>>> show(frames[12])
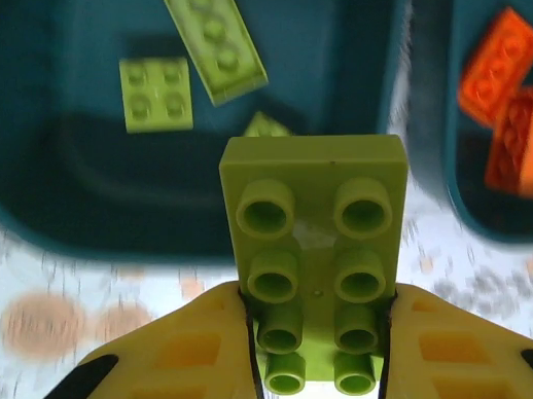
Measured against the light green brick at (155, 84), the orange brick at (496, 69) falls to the right in the image.
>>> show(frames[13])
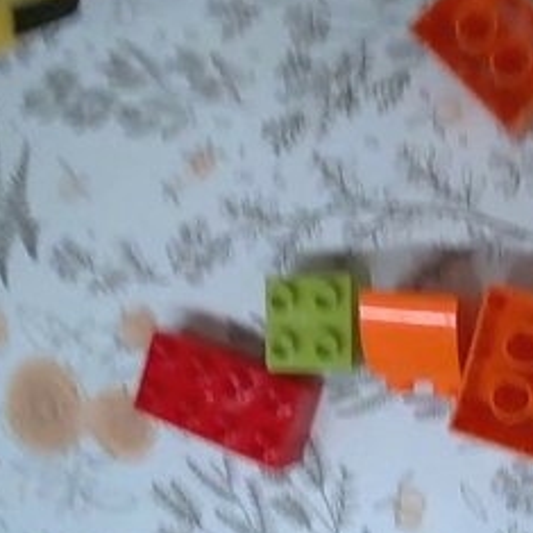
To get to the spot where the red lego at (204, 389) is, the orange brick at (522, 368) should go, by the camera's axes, 10.1 centimetres left, 1.0 centimetres down and 4.8 centimetres forward.
